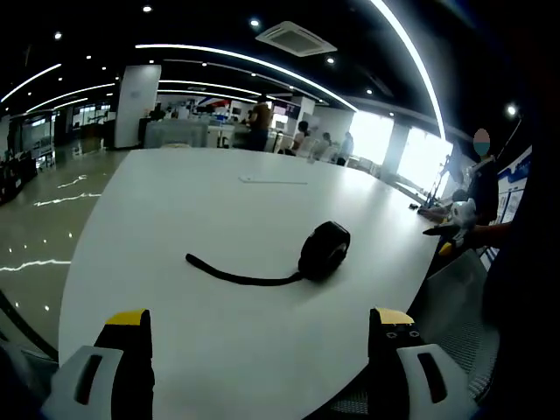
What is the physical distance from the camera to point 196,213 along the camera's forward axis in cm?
38.4

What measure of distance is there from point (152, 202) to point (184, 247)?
0.612 feet

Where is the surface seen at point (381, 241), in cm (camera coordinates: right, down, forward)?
(32.4, 6.1, 46.6)

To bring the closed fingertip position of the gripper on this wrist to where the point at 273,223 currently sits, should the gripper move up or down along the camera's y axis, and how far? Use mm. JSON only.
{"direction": "up", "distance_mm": 52}

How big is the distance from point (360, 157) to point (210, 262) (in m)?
5.82

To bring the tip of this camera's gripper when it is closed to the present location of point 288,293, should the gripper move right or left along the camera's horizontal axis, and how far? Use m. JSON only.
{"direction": "right", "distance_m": 0.024}

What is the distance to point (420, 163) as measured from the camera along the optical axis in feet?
11.17

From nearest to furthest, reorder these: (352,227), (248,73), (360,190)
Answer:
(352,227)
(360,190)
(248,73)

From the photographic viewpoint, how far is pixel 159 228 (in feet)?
1.00

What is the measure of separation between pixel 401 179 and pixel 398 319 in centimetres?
526.9

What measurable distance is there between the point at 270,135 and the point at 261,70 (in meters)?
2.42

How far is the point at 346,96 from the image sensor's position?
4.44 m

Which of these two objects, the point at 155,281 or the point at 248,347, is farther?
the point at 155,281

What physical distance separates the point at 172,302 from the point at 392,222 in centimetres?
77.5

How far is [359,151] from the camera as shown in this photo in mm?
4961

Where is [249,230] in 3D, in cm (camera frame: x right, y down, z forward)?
(-3.9, 1.9, 37.3)

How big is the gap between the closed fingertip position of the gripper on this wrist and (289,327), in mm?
118

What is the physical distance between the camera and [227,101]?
5.26m

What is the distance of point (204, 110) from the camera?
4966 mm

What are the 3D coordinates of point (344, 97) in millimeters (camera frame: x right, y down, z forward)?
(2343, -3847, 4515)

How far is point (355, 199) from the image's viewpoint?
762 mm

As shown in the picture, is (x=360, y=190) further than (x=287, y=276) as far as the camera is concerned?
Yes

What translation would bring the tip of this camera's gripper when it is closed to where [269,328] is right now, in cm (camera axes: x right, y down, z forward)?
(-0.3, 7.2, 8.3)

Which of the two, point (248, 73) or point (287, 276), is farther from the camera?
point (248, 73)

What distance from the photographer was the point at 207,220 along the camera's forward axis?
367 mm

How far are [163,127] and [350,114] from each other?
602.4cm

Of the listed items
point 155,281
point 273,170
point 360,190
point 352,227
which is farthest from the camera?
point 360,190
